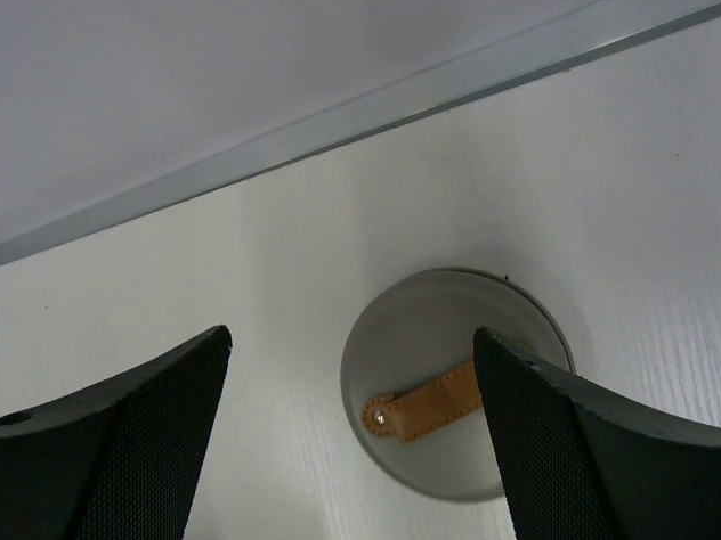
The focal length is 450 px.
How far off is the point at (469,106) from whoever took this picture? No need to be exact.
Approximately 22 cm.
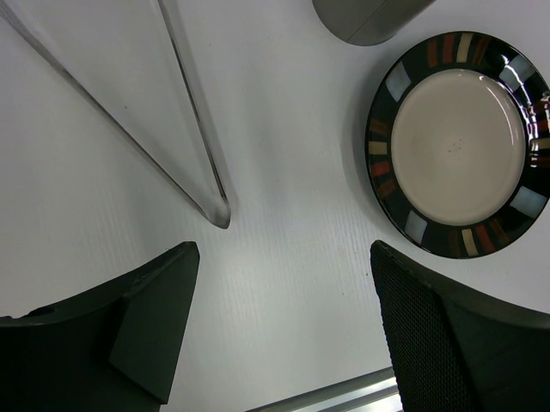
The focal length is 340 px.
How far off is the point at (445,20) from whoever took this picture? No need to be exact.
Approximately 34 cm.
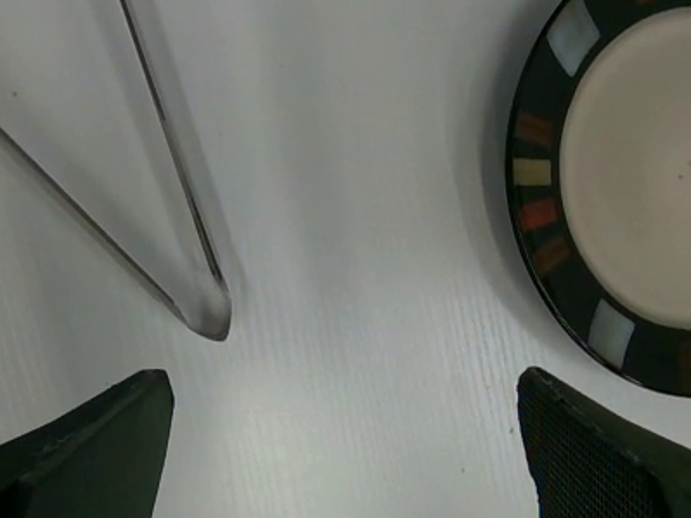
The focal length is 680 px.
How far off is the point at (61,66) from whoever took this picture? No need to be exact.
Approximately 29 cm.
